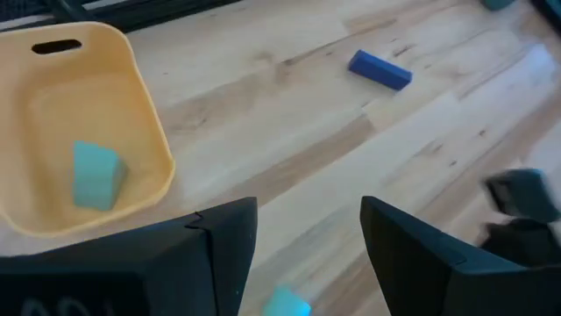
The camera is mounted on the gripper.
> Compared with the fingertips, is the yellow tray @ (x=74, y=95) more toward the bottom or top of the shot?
Top
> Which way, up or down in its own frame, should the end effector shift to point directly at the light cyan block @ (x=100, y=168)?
Down
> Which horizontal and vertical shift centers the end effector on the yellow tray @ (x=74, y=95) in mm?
Left 199 millimeters / up 25 millimeters
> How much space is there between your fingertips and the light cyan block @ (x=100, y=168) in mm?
186 millimeters
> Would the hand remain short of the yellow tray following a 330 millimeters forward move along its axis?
No
